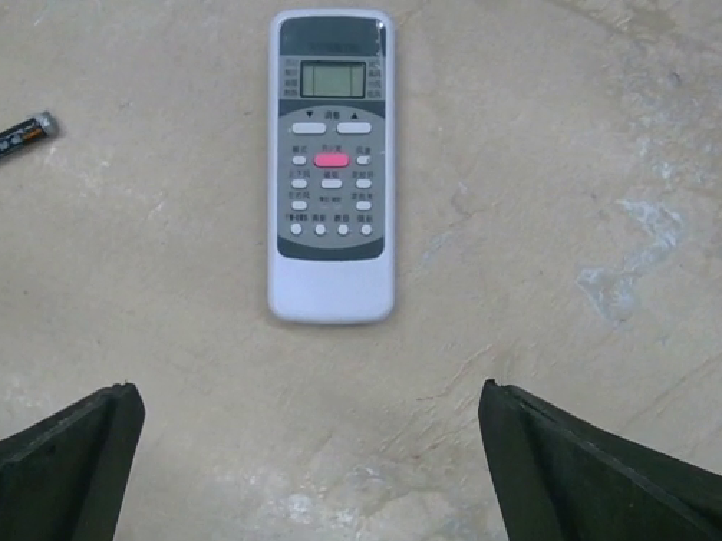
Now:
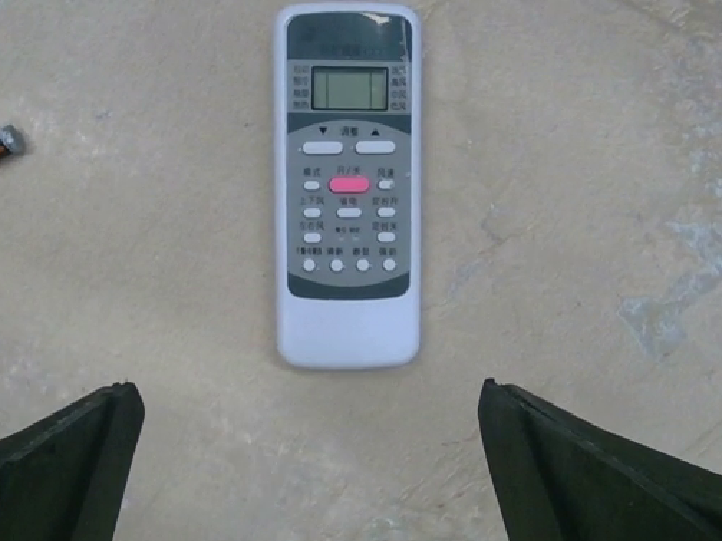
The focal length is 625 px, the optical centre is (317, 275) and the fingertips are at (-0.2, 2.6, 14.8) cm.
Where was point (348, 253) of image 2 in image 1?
[330, 219]
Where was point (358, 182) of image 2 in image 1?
[339, 158]
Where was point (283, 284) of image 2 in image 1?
[274, 246]
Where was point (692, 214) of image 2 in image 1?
[641, 193]
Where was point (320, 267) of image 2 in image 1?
[306, 231]
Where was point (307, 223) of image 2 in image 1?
[295, 192]
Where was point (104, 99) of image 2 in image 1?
[126, 91]
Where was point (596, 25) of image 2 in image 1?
[550, 29]
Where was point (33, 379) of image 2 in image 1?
[56, 331]
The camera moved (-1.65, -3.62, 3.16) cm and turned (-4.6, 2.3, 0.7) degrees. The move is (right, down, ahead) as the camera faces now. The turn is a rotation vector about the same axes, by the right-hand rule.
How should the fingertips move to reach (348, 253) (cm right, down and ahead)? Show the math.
In image 1: (330, 219)
Lens distortion: small
Without the rotation = (330, 219) rotated by (4.6, -2.3, -0.7) degrees = (304, 168)
Parallax in y = 168 - 253 = -85 px
Pixels from centre = 168 - 275 = -107 px
Depth = (focal length × move down - pixels from centre × move ahead) / parallax = (625 × (-3.62) - (-107) × 3.16) / (-85) = (-2262.5 - (-338.12)) / (-85) = -1924.38 / (-85) = 22.6 cm
Right of the camera = (x - centre x) × depth / focal length = (348 - 317) × 22.6 / 625 = 1.1 cm
Down from the camera = (y - centre y) × depth / focal length = (253 - 275) × 22.6 / 625 = -0.8 cm
Offset = (right, down, depth) - fingertips = (1.1, -0.8, 22.6) - (-0.2, 2.6, 14.8) = (1.3, -3.4, 7.8) cm
Would closing now pinch that exact spot? no
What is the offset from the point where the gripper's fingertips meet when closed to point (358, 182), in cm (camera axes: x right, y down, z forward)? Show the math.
In image 1: (339, 158)
Lens distortion: small
Without the rotation = (339, 158) rotated by (4.6, -2.3, -0.7) degrees = (312, 105)
Parallax in y = 105 - 182 = -77 px
Pixels from centre = 105 - 275 = -170 px
Depth = (focal length × move down - pixels from centre × move ahead) / parallax = (625 × (-3.62) - (-170) × 3.16) / (-77) = (-2262.5 - (-537.2)) / (-77) = -1725.3 / (-77) = 22.4 cm
Right of the camera = (x - centre x) × depth / focal length = (358 - 317) × 22.4 / 625 = 1.5 cm
Down from the camera = (y - centre y) × depth / focal length = (182 - 275) × 22.4 / 625 = -3.3 cm
Offset = (right, down, depth) - fingertips = (1.5, -3.3, 22.4) - (-0.2, 2.6, 14.8) = (1.7, -5.9, 7.6) cm
Would closing now pinch that exact spot? no
